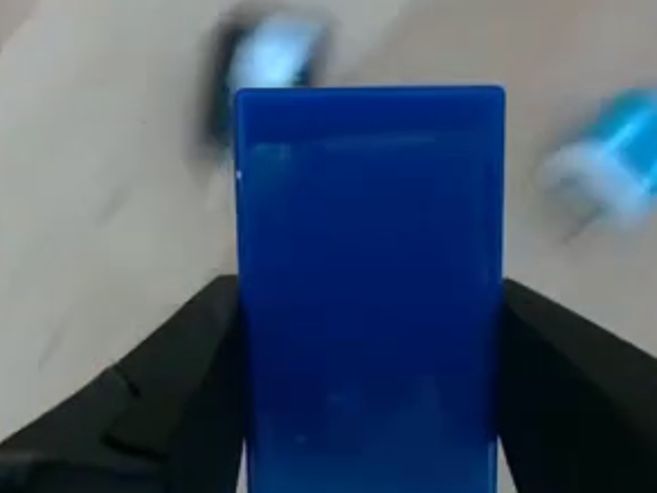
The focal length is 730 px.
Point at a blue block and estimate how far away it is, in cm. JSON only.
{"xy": [367, 165], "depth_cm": 8.9}
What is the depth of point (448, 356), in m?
0.092
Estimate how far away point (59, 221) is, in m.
0.218
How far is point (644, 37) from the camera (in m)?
0.249
